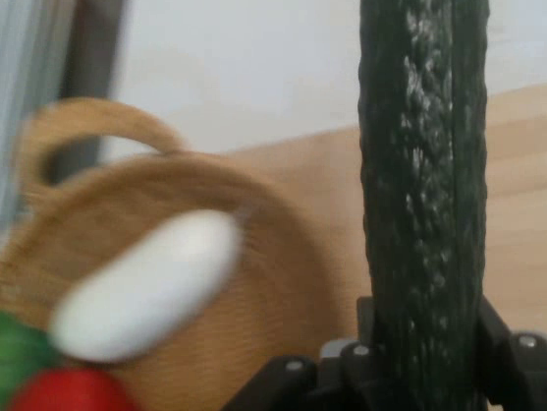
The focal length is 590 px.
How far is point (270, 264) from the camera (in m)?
0.39
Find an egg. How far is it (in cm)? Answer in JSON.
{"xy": [148, 286], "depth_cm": 36.7}
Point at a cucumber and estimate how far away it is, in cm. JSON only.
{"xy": [425, 201], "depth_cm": 14.2}
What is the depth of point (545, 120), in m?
0.36
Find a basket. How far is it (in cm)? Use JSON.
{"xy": [266, 319], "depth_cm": 39.5}
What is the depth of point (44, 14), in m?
0.59
